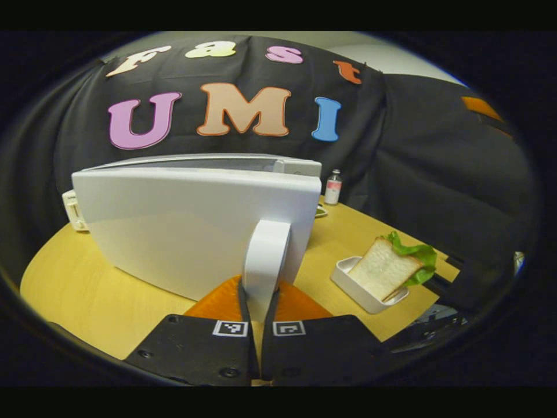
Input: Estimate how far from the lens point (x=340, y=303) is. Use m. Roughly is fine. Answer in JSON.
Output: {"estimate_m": 0.26}
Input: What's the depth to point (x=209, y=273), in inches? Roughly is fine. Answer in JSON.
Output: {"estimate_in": 6}
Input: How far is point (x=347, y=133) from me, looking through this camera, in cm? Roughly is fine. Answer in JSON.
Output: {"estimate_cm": 73}
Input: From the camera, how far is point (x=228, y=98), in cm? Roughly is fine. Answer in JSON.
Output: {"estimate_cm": 55}
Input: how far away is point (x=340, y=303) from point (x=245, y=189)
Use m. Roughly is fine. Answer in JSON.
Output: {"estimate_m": 0.27}
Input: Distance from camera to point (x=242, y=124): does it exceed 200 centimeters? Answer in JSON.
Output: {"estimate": false}
